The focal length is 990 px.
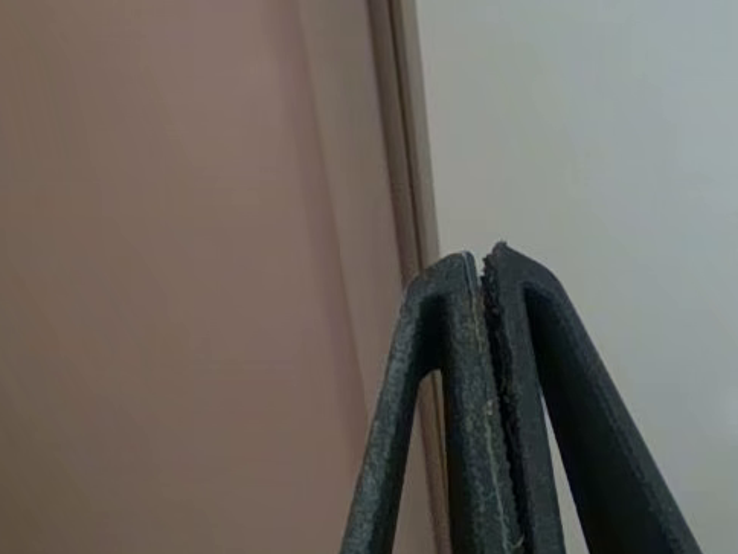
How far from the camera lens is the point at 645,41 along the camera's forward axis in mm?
532

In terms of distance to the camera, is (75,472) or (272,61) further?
(75,472)

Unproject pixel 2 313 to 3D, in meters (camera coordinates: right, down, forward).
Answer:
(-0.218, 0.022, 0.593)

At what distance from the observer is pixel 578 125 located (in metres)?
0.56

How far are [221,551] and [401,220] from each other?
31.3 centimetres

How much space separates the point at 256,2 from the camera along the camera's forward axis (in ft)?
1.63

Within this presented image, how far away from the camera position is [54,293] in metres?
0.59

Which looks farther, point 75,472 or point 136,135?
point 75,472

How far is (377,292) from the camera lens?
61.2 cm

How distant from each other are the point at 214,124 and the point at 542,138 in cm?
18.1

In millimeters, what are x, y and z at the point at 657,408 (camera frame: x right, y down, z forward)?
(201, 91, 680)

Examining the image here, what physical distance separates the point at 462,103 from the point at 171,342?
0.23 meters

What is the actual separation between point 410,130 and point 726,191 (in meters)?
0.20

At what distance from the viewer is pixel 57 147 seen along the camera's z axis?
21.03 inches

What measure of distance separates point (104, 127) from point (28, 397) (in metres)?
0.20

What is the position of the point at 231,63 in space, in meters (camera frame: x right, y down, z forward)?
(-0.070, -0.108, 0.515)

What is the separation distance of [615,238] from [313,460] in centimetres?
26.0

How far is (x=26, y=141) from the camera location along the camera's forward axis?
0.53 meters

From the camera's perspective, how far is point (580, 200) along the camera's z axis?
58.5 cm

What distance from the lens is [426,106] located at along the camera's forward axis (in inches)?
21.36
